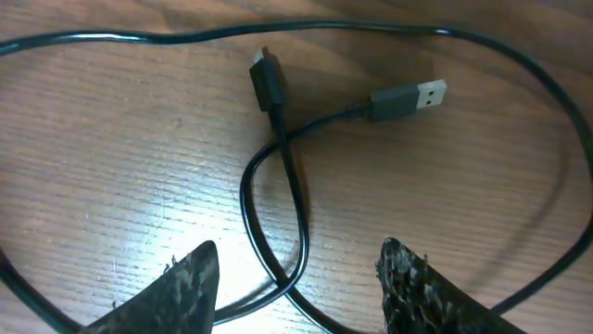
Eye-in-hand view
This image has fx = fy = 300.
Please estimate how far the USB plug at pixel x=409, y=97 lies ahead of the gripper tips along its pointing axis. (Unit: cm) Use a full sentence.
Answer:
The forward distance from the fingertips along the gripper's pointing direction to the USB plug at pixel x=409, y=97 is 7.0 centimeters.
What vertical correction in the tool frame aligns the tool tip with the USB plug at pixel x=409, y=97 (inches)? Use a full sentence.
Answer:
For the arm to point straight at the USB plug at pixel x=409, y=97, its up/down shift in the gripper's own frame is 1.6 inches up.
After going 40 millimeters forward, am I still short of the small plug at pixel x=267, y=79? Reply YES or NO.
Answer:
YES
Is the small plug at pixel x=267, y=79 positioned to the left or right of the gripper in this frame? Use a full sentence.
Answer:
From the hand's current position, the small plug at pixel x=267, y=79 is to the left.
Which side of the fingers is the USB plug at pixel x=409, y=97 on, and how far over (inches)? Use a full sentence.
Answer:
Taken left-right from the claw, the USB plug at pixel x=409, y=97 is located 2.1 inches to the right.
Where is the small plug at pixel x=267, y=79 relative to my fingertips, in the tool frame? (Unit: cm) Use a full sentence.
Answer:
In the tool frame, the offset from the fingertips to the small plug at pixel x=267, y=79 is 1.2 centimeters to the left, 5.0 centimeters up and 6.6 centimeters forward.
